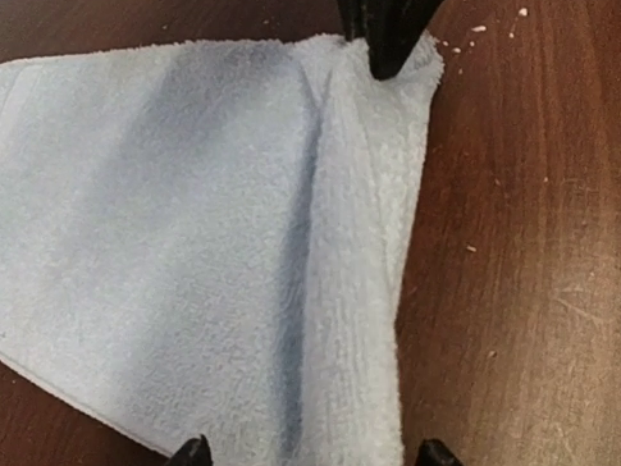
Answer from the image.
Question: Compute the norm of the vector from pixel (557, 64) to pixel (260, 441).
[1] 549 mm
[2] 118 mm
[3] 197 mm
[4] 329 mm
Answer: [3]

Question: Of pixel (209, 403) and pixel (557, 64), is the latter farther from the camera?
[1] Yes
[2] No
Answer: [1]

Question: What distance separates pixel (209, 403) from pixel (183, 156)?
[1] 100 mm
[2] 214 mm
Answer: [1]

